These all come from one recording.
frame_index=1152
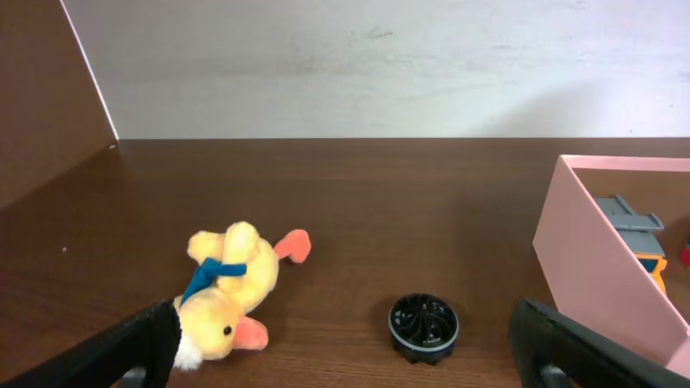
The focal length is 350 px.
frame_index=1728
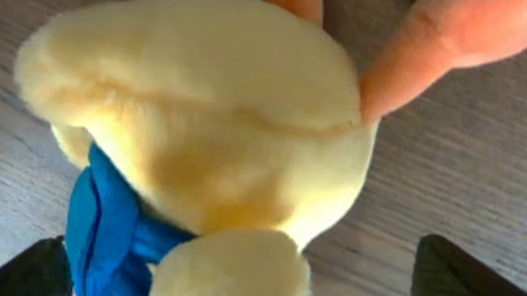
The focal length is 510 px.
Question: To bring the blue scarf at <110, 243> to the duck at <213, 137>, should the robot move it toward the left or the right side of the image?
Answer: right

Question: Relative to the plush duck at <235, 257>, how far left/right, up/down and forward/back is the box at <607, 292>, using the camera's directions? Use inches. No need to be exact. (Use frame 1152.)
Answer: right: 10 inches; down: 1 inch; back: 2 inches

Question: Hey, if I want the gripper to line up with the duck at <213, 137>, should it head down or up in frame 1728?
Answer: up

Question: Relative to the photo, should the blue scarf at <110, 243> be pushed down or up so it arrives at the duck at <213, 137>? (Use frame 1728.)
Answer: up

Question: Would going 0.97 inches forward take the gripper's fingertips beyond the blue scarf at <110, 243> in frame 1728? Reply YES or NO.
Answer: YES

